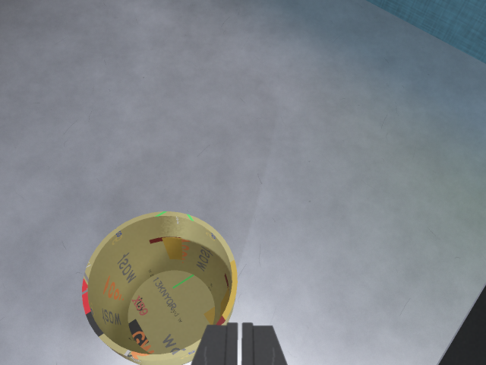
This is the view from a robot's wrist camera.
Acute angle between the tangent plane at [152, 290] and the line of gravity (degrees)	90
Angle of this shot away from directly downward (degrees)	32
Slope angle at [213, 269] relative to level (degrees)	77
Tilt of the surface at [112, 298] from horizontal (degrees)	78
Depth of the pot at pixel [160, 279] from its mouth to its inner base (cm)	10.0
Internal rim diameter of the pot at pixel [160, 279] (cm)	12.3
